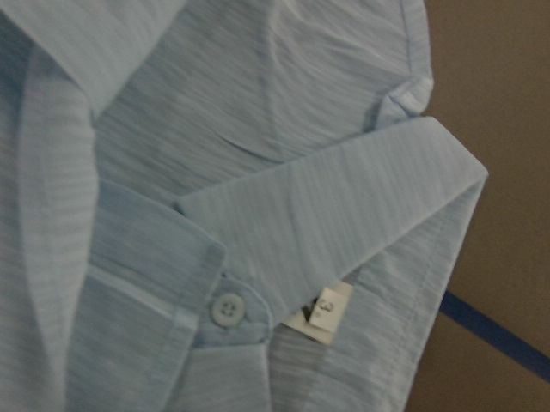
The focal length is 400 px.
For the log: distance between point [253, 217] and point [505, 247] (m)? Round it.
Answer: ~0.12 m
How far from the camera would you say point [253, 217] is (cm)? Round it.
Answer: About 16 cm from the camera.
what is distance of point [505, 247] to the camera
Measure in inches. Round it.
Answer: I'd say 7 in.
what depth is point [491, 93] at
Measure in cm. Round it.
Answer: That's 20 cm.
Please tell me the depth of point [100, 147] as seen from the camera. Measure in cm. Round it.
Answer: Its depth is about 15 cm.
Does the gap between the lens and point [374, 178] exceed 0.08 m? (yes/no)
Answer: Yes.
